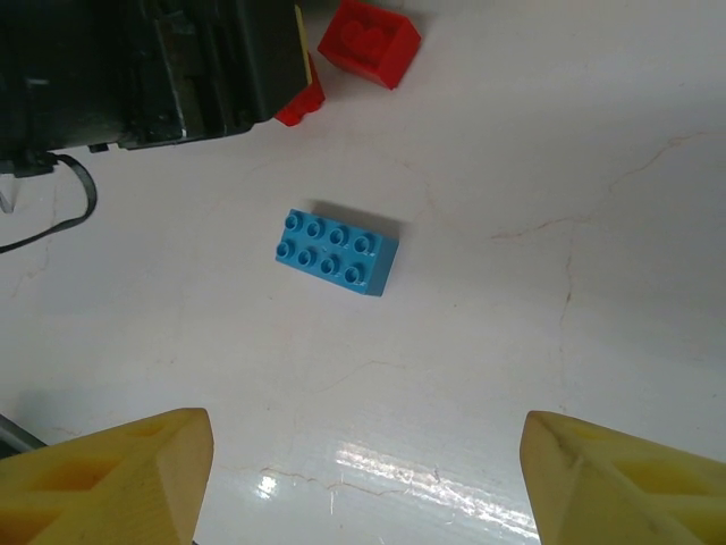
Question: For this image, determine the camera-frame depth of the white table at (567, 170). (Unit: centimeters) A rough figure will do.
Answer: About 20 cm.

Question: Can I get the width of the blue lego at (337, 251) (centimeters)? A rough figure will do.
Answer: I'd put it at 3 cm.

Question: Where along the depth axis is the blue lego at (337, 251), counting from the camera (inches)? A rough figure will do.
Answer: About 9 in.

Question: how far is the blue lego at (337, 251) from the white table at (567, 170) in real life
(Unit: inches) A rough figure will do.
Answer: About 5 in, straight-line.

